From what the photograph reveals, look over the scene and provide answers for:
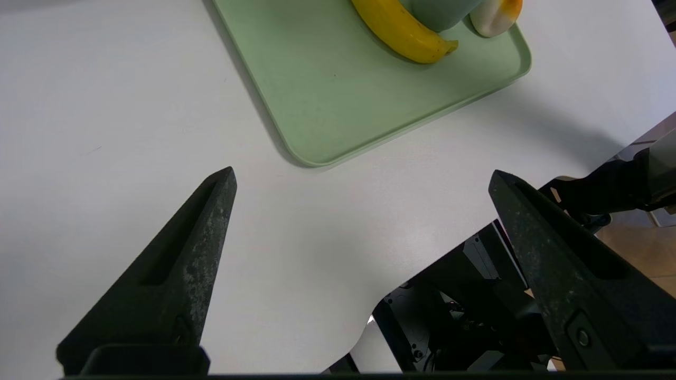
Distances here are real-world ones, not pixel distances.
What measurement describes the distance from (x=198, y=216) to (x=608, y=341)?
10.2cm

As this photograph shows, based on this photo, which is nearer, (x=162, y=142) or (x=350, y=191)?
(x=162, y=142)

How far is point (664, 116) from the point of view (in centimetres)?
56.4

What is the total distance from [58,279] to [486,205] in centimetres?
41.6

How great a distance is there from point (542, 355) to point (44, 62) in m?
0.564

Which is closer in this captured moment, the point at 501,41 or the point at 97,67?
the point at 97,67

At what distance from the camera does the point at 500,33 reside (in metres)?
0.442

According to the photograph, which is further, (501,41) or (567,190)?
(567,190)

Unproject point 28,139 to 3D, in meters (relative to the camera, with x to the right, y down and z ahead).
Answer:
(-0.241, -0.042, 0.263)

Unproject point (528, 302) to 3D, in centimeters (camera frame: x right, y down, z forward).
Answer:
(21.5, 12.4, 38.0)

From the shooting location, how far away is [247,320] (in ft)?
0.956

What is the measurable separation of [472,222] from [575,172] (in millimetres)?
198

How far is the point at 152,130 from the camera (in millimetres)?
295

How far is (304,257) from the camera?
1.045ft

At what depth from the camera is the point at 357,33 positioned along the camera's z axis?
38.4cm

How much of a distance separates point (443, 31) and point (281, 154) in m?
0.270

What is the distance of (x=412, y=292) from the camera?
18.09 inches

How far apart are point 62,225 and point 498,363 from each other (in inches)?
19.02

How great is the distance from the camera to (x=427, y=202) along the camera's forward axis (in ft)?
1.231

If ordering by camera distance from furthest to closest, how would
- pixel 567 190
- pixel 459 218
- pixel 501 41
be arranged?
pixel 567 190
pixel 501 41
pixel 459 218

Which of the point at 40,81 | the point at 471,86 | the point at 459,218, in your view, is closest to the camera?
the point at 40,81

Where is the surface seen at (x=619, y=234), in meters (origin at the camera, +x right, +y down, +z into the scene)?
(1.310, 0.195, 1.565)

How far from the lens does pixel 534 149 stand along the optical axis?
0.447 metres
